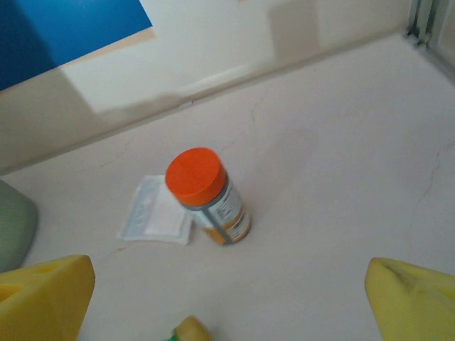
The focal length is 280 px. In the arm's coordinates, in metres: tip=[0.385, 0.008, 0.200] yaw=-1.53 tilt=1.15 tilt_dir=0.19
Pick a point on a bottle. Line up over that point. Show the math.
Bottle: at (197, 180)
Where the gripper would land: (298, 340)
Gap right in the image ≈ -0.054 m
Gap up in the image ≈ 0.103 m
Image right, in the arm's axes = (cos(yaw), sin(yaw)) = (cos(-1.53), sin(-1.53)) = (0.041, -0.999)
Image up, in the arm's axes = (-sin(yaw), cos(yaw)) = (0.999, 0.041)
Move = gap right × image right + gap up × image up = -0.054 × (0.041, -0.999) + 0.103 × (0.999, 0.041) = (0.101, 0.058) m
Goal = tip + move = (0.385, 0.008) + (0.101, 0.058) = (0.486, 0.066) m
Distance to move = √(0.101² + 0.058²) = 0.116 m
Lined up already (within 0.02 m)? 0.116 ≥ 0.02, so no
